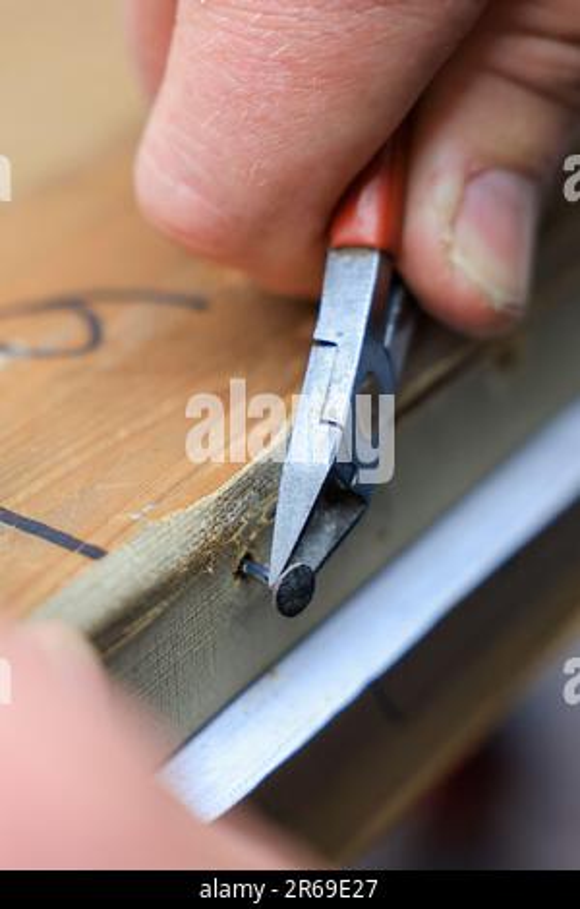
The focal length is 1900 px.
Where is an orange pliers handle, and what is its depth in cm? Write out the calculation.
Pixel: (374, 204)
Edges: (356, 246), (405, 130)
Apparent size = √((405 − 356)² + (246 − 130)²) = 126 px
True size ≈ 1.4 cm
Depth = focal length × true size / apparent size = 1900 × 1.4 / 126 = 21.1 cm
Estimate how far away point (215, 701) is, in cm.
19.2
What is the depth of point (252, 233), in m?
0.210
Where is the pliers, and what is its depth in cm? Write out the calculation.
Pixel: (339, 381)
Edges: (289, 614), (401, 134)
Apparent size = √((401 − 289)² + (614 − 134)²) = 493 px
True size ≈ 5.0 cm
Depth = focal length × true size / apparent size = 1900 × 5.0 / 493 = 19.3 cm
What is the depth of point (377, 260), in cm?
20.4
